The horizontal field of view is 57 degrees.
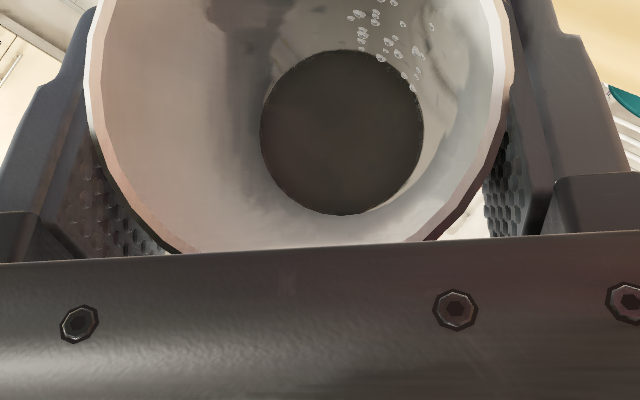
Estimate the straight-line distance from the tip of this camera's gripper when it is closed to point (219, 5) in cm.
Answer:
2.3

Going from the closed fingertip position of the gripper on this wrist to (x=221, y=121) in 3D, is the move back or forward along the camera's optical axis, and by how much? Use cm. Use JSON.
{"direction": "forward", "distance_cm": 2.7}

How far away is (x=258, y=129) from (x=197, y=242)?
0.302 ft

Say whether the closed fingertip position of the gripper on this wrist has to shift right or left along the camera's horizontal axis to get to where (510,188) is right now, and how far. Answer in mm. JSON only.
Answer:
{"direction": "right", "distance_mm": 31}

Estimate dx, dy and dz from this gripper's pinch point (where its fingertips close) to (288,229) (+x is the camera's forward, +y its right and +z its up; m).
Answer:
(0.014, -0.006, -0.038)

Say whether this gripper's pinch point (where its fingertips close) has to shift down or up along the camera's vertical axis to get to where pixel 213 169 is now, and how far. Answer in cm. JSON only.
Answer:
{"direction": "down", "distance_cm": 2.4}

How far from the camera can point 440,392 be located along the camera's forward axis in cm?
5.9

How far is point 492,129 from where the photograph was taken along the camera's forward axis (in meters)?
0.090

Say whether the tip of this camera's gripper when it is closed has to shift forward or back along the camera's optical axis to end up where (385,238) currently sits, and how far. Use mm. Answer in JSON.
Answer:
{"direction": "back", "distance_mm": 21}

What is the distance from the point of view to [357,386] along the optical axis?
0.197 ft

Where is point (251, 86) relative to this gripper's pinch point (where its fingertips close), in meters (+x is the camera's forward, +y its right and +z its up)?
(0.043, -0.018, 0.002)

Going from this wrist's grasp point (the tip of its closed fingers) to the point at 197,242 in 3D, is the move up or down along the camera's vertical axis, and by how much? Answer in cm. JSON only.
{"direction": "down", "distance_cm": 3.8}

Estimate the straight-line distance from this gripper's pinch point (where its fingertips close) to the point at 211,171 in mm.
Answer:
36

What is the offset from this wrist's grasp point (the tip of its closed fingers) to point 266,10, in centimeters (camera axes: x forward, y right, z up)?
(1.4, -1.1, 1.5)

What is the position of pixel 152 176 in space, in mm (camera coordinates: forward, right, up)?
(107, -31, 4)

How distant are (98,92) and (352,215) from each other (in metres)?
0.099

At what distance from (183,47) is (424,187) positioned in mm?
61

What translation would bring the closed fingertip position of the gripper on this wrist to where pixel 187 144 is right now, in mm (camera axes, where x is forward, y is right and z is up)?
(3, -28, -19)

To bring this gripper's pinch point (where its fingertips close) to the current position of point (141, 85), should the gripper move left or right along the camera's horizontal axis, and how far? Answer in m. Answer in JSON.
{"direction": "left", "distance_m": 0.032}

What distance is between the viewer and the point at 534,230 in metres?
0.086
